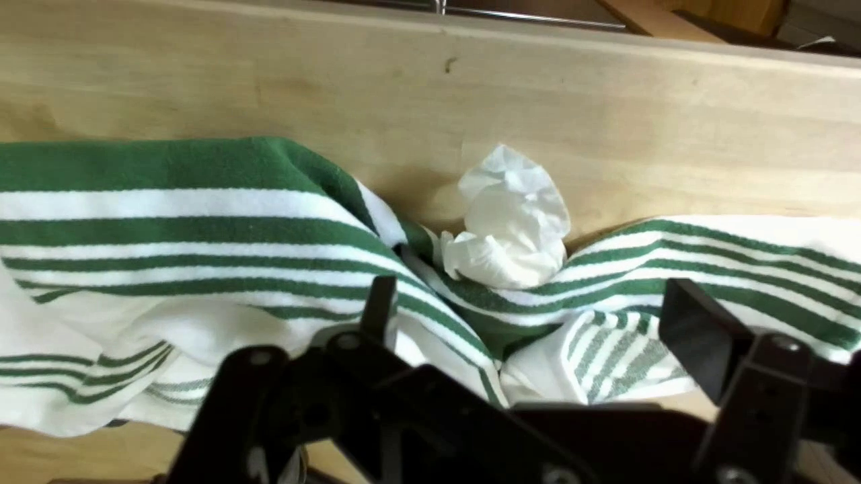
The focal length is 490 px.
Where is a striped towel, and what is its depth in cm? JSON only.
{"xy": [192, 249], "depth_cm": 21.0}
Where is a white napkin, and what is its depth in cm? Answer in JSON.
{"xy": [506, 254], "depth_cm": 23.0}
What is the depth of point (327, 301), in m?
0.21
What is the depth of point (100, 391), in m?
0.30
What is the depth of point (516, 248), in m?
0.23
